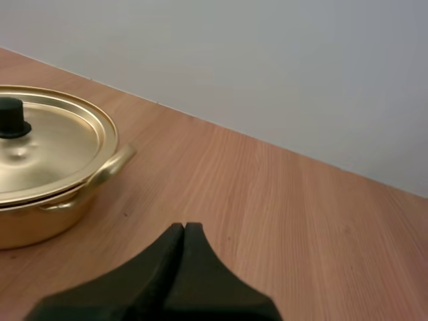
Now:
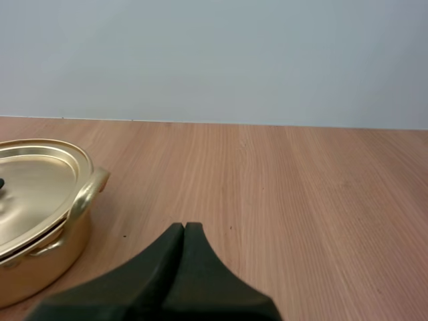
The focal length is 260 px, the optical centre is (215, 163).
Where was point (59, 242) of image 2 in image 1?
[70, 204]
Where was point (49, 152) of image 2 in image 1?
[80, 112]
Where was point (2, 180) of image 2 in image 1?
[29, 125]
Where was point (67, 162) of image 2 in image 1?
[94, 127]
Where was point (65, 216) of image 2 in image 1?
[85, 181]
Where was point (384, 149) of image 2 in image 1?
[389, 207]
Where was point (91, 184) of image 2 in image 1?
[118, 158]
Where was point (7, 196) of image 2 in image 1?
[31, 144]
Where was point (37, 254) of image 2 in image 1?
[46, 209]
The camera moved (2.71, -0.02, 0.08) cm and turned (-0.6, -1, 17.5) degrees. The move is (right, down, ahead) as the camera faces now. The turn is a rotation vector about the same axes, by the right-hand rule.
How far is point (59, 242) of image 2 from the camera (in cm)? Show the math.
In image 1: (70, 204)
Lens distortion: small
Without the rotation = (70, 204) rotated by (0.6, 1, -17.5) degrees = (95, 241)
Shift in x = 95 - 59 = 36 px
Pixels from centre = 95 - 215 = -120 px
Depth = (focal length * move right - pixels from centre * move ahead) / shift = (260 * 2.71 - (-120) * 0.08) / 36 = (704.6 - (-9.6)) / 36 = 714.2 / 36 = 19.8 cm
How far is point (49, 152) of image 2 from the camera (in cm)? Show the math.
In image 1: (80, 112)
Lens distortion: small
Without the rotation = (80, 112) rotated by (0.6, 1, -17.5) degrees = (76, 152)
Shift in x = 76 - 49 = 27 px
Pixels from centre = 76 - 215 = -139 px
Depth = (focal length * move right - pixels from centre * move ahead) / shift = (260 * 2.71 - (-139) * 0.08) / 27 = (704.6 - (-11.12)) / 27 = 715.72 / 27 = 26.5 cm
